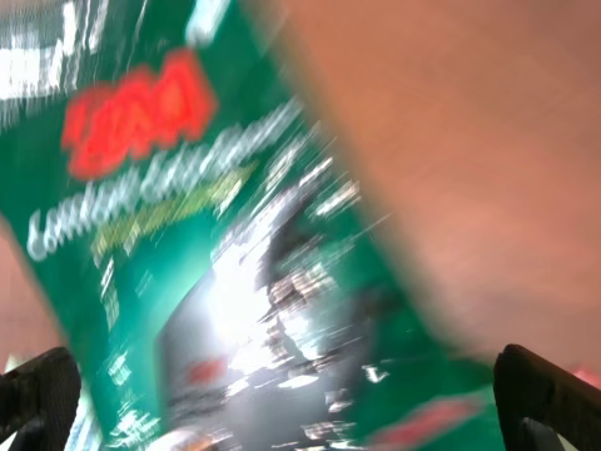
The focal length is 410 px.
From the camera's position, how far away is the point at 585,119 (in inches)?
10.87

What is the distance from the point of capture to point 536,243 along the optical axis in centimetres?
27.1

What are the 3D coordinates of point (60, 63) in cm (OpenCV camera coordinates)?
(-10.4, -7.0, 17.2)

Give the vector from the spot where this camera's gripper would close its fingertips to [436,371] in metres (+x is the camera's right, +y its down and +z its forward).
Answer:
(0.087, 0.056, 0.157)

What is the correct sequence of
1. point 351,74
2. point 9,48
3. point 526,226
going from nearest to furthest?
1. point 9,48
2. point 351,74
3. point 526,226

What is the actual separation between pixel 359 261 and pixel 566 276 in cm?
15.9

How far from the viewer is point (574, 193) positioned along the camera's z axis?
27.8 centimetres

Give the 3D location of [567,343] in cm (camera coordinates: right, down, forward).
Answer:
(18.7, 8.3, 28.6)

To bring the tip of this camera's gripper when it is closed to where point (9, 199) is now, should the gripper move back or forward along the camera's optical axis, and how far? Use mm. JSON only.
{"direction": "forward", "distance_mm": 76}

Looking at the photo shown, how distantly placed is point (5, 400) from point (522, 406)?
9.9 cm

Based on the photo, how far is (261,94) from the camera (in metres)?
0.203

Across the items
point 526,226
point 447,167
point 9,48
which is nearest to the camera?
point 9,48

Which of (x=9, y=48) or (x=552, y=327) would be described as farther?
(x=552, y=327)

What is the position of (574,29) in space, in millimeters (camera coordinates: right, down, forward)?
(178, -128, 267)

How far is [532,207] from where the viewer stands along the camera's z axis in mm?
267

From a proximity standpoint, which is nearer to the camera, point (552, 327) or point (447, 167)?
point (447, 167)

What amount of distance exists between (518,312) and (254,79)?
0.730ft

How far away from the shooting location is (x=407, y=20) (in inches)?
9.03

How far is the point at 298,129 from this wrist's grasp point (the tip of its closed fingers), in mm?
143

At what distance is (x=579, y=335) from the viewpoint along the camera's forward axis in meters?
0.289

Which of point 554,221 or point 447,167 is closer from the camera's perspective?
point 447,167

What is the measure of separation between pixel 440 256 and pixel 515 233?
0.058 m

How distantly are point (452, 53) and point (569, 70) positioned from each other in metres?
0.091

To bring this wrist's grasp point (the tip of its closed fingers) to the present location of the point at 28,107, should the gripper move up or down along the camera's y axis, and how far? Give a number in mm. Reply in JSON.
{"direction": "up", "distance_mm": 85}

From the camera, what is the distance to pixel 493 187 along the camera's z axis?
0.842 feet

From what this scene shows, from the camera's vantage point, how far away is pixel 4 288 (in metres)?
0.178
